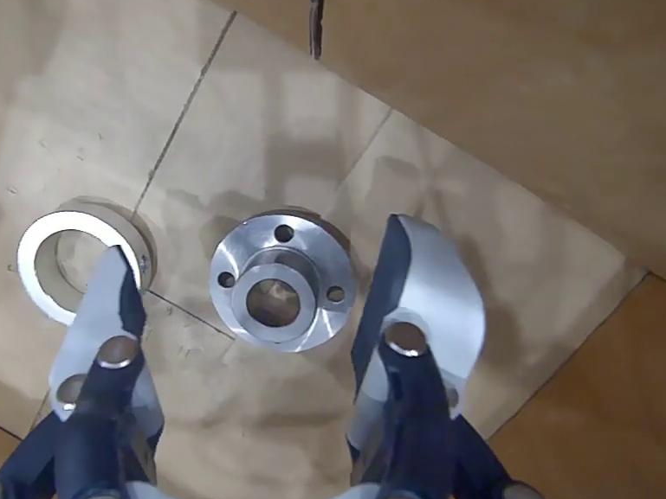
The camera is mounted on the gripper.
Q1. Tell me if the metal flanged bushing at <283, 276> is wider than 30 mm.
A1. yes

